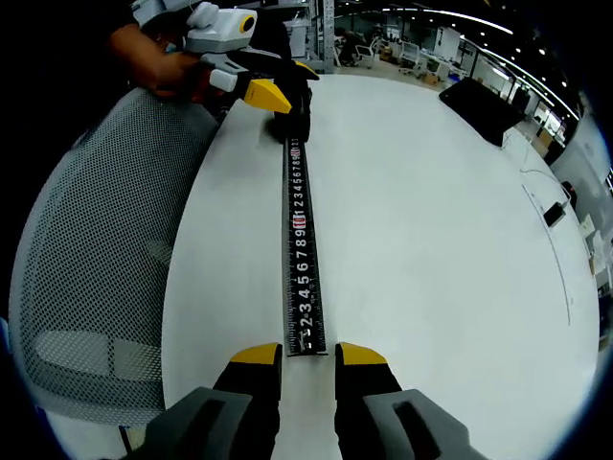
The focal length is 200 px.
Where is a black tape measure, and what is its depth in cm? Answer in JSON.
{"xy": [303, 291], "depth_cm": 13.9}
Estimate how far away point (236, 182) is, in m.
0.209
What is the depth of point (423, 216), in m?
0.182
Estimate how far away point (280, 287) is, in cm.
15.4
